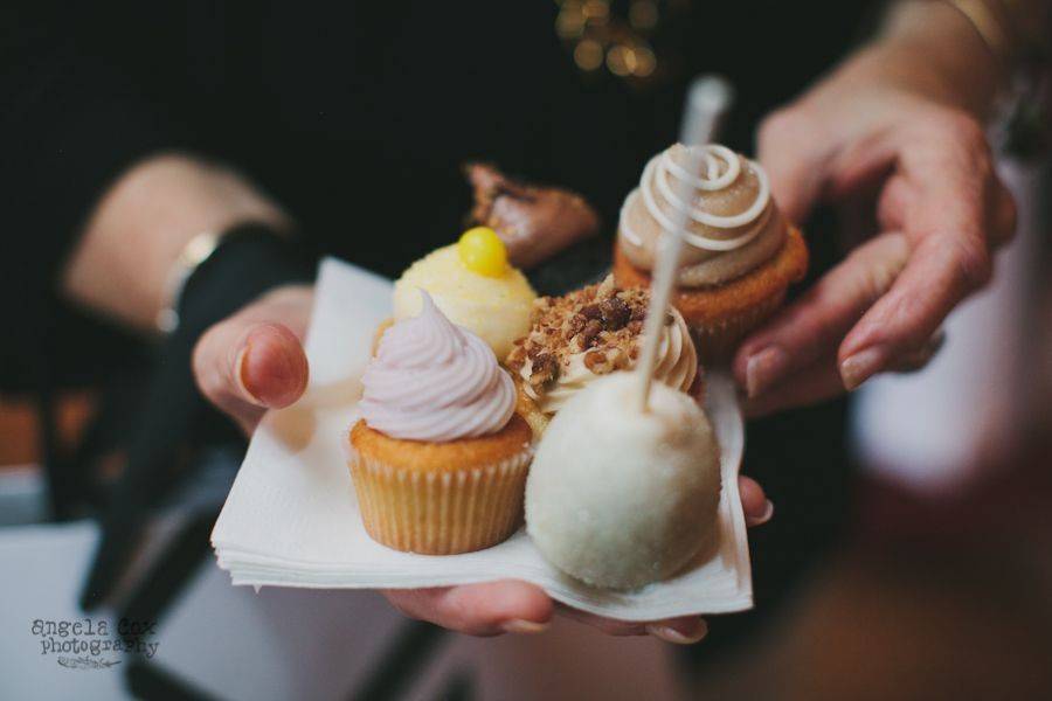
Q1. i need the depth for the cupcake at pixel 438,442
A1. 0.350 m

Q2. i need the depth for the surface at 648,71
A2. 0.471 m

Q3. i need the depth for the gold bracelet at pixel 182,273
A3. 0.474 m

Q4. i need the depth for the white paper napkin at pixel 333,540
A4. 0.349 m

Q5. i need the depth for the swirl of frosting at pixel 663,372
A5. 0.361 m

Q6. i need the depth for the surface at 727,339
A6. 0.411 m

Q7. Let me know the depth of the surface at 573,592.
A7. 0.331 m

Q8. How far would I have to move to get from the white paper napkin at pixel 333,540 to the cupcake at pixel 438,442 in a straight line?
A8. 0.036 m

